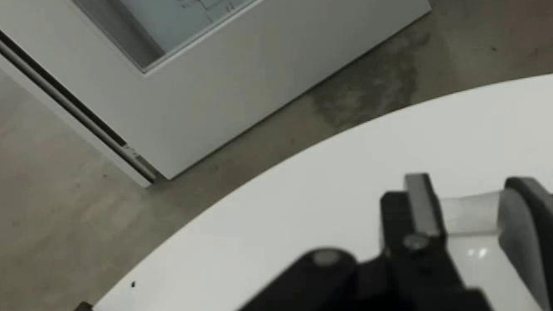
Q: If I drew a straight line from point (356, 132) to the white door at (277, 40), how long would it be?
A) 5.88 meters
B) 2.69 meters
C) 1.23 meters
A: C) 1.23 meters
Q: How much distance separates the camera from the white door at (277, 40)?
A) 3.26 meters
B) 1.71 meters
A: B) 1.71 meters
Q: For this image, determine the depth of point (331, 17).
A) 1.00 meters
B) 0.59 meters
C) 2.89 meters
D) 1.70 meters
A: D) 1.70 meters
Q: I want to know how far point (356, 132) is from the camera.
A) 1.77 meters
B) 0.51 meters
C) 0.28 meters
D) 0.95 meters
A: B) 0.51 meters
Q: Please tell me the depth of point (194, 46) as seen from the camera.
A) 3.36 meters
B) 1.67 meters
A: B) 1.67 meters
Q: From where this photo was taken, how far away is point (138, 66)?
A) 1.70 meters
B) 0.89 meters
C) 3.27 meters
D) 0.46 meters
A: A) 1.70 meters
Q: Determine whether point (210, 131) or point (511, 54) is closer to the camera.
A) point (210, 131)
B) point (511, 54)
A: B) point (511, 54)
